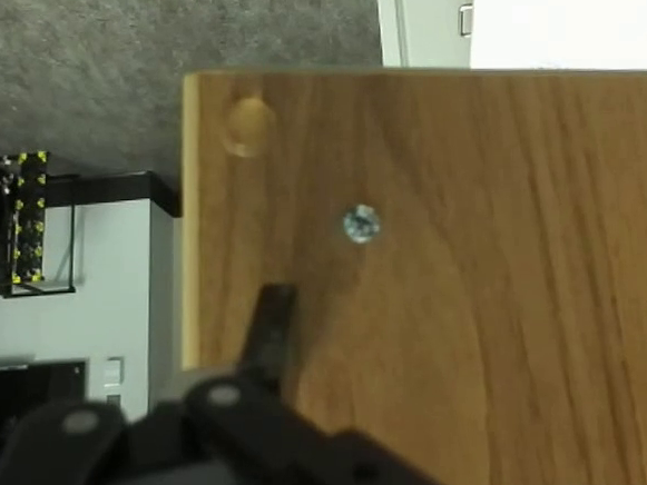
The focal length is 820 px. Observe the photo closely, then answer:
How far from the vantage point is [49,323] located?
165.71 inches

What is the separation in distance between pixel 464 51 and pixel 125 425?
5.622ft

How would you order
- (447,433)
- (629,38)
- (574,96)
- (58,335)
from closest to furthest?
(447,433), (574,96), (629,38), (58,335)

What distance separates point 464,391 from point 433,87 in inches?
2.73

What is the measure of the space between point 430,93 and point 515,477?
0.086 metres

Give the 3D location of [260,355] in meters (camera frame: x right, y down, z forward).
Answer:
(-0.010, 0.018, 0.130)

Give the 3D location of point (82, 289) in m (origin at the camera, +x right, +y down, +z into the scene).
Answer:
(-1.229, 0.240, 4.252)

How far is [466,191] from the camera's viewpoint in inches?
7.20

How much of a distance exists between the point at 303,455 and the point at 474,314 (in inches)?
3.45

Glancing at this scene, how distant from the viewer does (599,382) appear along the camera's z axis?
0.176m

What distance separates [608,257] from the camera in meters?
0.183

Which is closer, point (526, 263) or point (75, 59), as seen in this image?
point (526, 263)

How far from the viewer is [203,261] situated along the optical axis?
0.566 feet

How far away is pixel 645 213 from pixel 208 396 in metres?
0.118

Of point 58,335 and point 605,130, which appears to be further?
point 58,335

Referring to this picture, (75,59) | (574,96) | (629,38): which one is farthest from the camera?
(75,59)

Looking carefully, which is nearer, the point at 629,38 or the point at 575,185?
the point at 575,185

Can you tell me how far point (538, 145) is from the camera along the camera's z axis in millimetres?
187

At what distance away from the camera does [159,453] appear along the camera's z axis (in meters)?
0.114

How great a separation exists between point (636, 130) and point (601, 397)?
0.064 metres

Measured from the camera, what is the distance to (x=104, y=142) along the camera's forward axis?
3.798 meters

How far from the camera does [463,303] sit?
0.177 meters

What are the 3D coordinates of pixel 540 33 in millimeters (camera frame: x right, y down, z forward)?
(343, -330, 1264)
